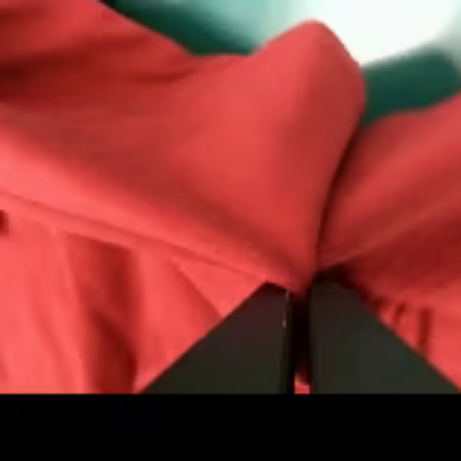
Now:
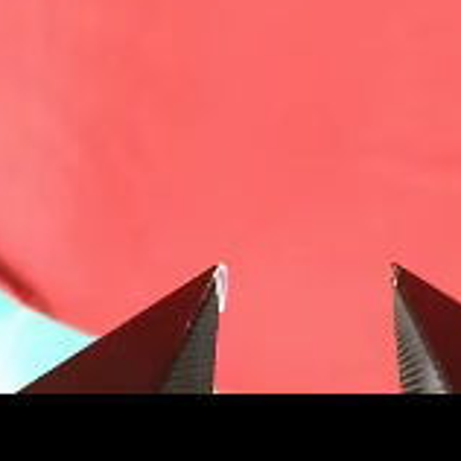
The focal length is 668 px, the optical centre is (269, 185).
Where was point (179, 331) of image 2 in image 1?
on the gripper
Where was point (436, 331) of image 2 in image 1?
on the gripper
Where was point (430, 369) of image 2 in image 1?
on the gripper
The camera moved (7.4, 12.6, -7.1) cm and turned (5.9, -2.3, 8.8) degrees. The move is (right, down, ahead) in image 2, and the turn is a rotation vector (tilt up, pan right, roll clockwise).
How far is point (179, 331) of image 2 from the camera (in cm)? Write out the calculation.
Match in image 1: it moves with the camera, so can't triangulate
Depth ~ 12.4 cm
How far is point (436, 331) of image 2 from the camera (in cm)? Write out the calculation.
Match in image 1: it moves with the camera, so can't triangulate
Depth ~ 13.8 cm
